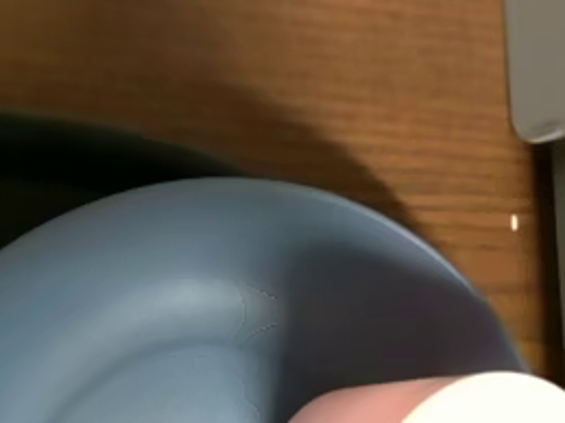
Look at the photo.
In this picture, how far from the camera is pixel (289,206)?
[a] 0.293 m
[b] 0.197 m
b

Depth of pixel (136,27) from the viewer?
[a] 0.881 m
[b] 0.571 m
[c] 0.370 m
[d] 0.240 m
d

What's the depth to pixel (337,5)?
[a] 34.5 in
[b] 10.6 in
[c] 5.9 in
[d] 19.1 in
b

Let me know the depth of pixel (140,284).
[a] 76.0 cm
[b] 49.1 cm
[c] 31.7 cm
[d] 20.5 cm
d

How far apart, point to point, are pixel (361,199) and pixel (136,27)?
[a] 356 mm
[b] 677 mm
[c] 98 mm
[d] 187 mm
c

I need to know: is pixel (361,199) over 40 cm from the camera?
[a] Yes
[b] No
b

